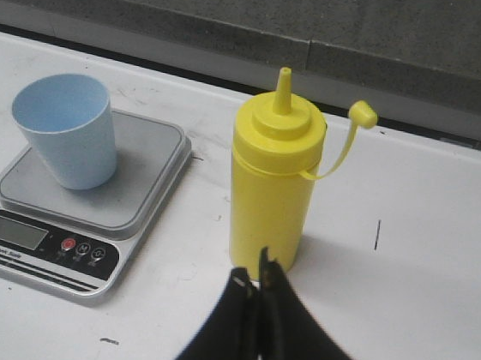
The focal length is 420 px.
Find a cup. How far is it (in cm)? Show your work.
Pixel: (62, 111)
Edges: (56, 75), (71, 188)
Size in the image = √((71 − 56)² + (188 − 75)²) = 114 px
Physical size ≈ 9.7 cm
Distance = focal length × physical size / size in the image = 420 × 9.7 / 114 = 35.7 cm
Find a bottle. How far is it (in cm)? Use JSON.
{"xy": [279, 132], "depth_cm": 25.2}
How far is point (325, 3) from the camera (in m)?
0.530
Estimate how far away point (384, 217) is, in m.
0.433
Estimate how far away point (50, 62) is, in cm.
57.6
